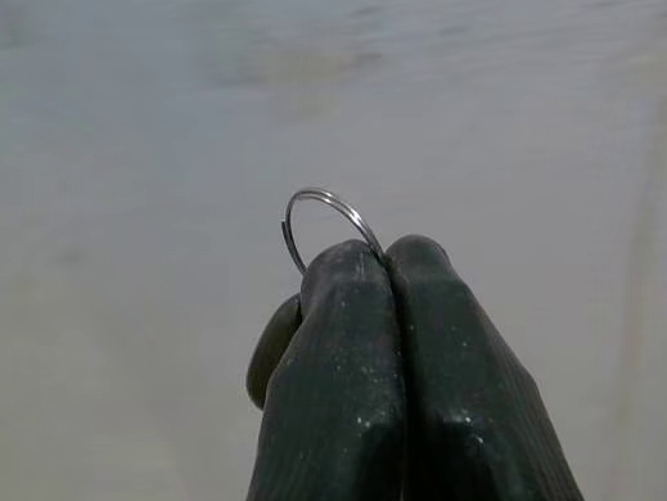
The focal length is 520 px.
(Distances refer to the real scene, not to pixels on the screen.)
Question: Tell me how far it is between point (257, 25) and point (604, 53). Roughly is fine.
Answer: about 21 cm

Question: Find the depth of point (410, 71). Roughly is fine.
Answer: about 32 cm

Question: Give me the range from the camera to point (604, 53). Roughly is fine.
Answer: about 30 cm

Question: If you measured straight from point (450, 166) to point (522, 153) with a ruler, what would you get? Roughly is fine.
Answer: about 5 cm

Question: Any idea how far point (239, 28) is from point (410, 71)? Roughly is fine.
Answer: about 11 cm

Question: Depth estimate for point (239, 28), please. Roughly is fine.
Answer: about 33 cm

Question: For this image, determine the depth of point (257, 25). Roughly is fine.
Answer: about 32 cm

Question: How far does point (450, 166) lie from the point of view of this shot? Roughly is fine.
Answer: about 35 cm

